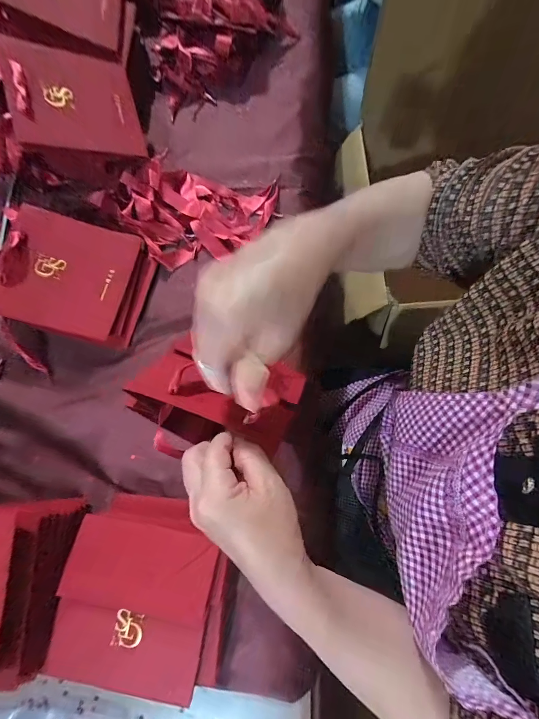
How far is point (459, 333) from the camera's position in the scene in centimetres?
25.3

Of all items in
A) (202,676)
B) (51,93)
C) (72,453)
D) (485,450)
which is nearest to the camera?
(485,450)

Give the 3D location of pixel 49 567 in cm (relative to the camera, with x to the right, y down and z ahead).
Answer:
(-20.3, 19.6, 28.1)

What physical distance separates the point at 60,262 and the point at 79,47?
32.5 cm

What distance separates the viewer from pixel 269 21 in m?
0.527

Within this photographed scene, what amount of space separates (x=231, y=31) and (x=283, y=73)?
0.094 m

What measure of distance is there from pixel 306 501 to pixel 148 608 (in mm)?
230

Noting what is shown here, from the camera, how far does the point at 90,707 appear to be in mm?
287

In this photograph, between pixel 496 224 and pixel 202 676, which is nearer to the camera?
pixel 496 224

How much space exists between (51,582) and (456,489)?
1.170 ft

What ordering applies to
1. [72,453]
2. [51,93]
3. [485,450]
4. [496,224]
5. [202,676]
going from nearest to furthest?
[485,450] → [496,224] → [202,676] → [72,453] → [51,93]

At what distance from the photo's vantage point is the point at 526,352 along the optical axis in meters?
0.189

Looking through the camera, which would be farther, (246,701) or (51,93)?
(51,93)

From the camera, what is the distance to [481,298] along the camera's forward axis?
230 mm

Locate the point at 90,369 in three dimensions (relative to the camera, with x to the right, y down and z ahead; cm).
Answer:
(-22.6, 1.7, 40.5)

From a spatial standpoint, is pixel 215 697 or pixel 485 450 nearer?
pixel 485 450

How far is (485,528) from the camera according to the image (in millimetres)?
173

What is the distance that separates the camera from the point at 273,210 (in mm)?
438

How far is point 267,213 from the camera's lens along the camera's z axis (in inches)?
17.22

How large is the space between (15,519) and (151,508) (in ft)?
0.377

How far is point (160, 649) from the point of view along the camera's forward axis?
0.868ft

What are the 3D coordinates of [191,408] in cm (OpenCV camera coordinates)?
(-6.1, 4.2, 24.8)

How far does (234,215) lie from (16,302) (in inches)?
11.37
